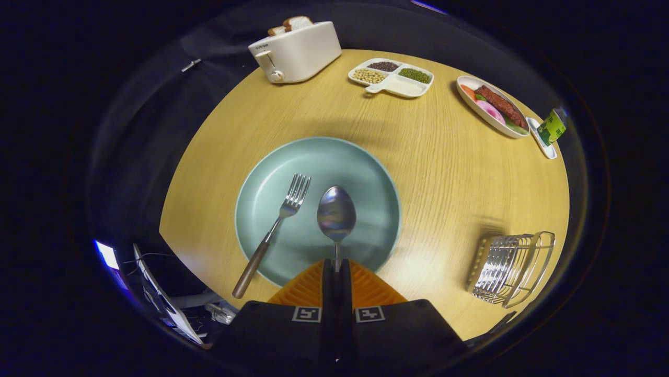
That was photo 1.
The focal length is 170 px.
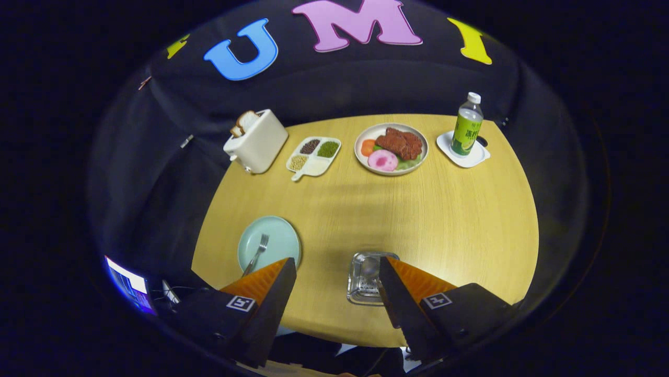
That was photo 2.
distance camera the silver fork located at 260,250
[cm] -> 39.7 centimeters
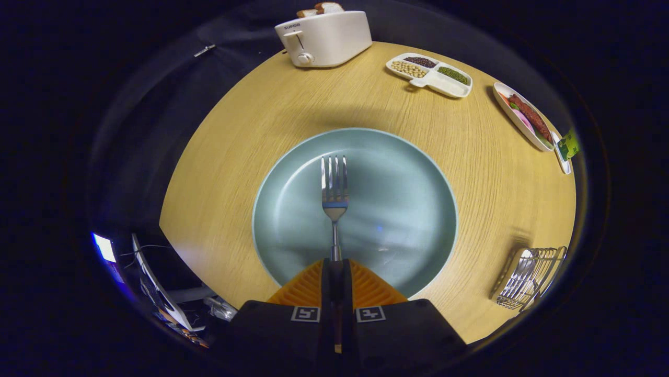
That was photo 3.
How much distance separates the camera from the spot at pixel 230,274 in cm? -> 18.0 centimeters
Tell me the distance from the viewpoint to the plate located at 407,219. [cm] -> 16.0 centimeters
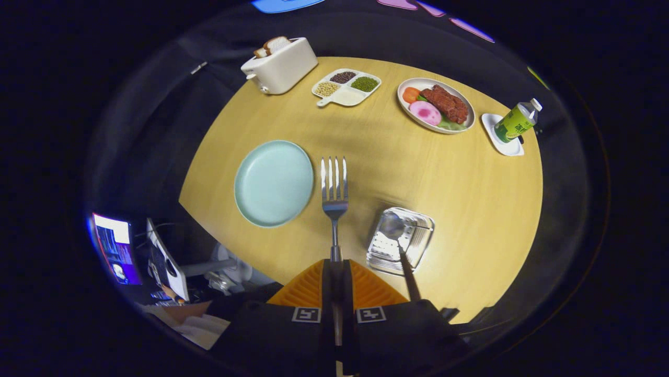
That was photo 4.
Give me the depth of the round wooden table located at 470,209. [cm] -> 27.0 centimeters
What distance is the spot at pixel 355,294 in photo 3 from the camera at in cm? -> 8.4 centimeters
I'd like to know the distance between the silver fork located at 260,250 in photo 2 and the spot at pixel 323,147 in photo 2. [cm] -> 39.4 centimeters
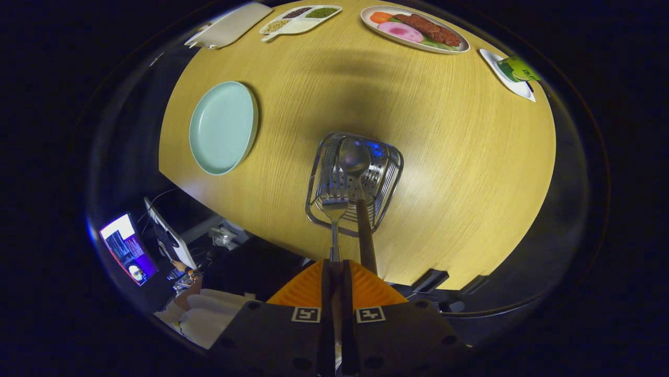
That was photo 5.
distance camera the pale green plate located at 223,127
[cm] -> 25.3 centimeters
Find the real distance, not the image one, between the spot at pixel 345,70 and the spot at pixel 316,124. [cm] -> 11.1 centimeters
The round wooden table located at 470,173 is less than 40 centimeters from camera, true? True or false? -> True
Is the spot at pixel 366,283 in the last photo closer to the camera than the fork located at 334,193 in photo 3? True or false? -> True
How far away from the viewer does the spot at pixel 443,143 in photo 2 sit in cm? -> 39.2 centimeters
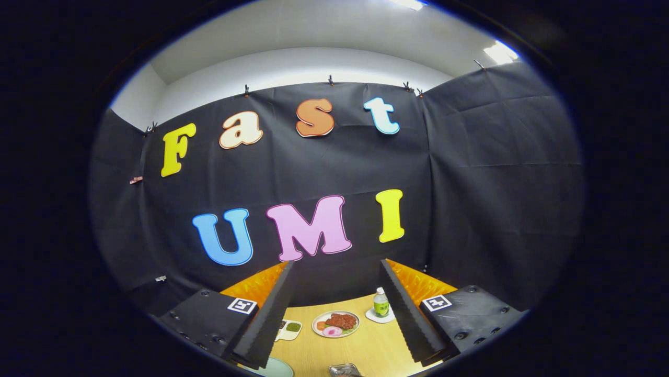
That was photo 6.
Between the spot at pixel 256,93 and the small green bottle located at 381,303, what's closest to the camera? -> The small green bottle located at 381,303
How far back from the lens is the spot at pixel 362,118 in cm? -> 86.7 centimeters
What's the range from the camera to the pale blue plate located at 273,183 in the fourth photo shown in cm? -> 35.7 centimeters
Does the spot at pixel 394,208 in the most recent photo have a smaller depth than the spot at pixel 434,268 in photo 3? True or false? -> False
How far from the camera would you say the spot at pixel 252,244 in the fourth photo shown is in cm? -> 34.8 centimeters
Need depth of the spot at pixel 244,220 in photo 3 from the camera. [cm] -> 19.4 centimeters
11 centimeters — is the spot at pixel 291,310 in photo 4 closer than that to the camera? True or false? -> True
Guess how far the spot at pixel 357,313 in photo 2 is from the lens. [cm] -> 26.6 centimeters
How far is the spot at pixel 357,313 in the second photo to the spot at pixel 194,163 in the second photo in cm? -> 114.6 centimeters
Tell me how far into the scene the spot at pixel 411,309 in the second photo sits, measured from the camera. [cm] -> 6.6 centimeters
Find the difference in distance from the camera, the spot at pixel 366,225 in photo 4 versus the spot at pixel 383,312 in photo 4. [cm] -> 25.3 centimeters
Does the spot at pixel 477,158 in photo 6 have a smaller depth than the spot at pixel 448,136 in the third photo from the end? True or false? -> False
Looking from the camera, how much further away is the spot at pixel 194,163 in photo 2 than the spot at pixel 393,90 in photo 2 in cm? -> 27.1 centimeters
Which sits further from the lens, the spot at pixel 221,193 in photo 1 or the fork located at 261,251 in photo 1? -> The spot at pixel 221,193 in photo 1
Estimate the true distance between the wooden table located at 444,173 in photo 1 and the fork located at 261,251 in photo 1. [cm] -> 26.0 centimeters
